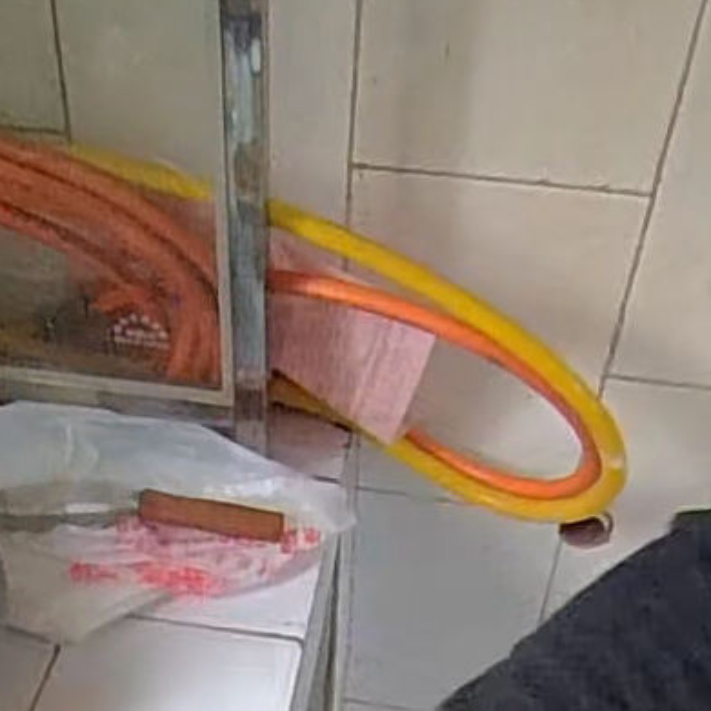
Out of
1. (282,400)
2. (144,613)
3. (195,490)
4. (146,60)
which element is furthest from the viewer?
(146,60)

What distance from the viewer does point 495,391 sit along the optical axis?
2.961 ft

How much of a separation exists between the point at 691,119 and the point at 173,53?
46.3 centimetres

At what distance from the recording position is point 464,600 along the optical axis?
0.99 metres

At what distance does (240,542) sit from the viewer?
2.323 feet

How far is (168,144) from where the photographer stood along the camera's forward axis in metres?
1.12

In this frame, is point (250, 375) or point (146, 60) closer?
point (250, 375)

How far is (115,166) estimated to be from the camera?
0.68 metres

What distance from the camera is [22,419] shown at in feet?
2.46

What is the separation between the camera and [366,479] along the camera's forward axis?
0.93 meters

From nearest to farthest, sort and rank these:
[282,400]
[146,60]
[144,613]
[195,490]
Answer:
[144,613] < [195,490] < [282,400] < [146,60]

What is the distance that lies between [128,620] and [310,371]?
235 millimetres

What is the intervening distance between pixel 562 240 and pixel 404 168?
0.12 metres

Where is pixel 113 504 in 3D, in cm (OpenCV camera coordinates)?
(-16.6, 10.3, 72.2)

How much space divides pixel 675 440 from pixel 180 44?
0.54 meters

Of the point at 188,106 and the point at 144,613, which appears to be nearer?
the point at 144,613

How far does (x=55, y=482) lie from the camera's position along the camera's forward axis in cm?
72.4

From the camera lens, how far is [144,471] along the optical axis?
30.00 inches

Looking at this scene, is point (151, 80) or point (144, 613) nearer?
point (144, 613)

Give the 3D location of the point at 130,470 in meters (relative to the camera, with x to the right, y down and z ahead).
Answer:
(-0.163, 0.083, 0.762)

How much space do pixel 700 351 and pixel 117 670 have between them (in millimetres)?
480

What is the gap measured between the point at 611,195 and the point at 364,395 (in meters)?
0.22

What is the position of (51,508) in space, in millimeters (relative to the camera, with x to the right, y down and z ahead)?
(-208, 105, 716)
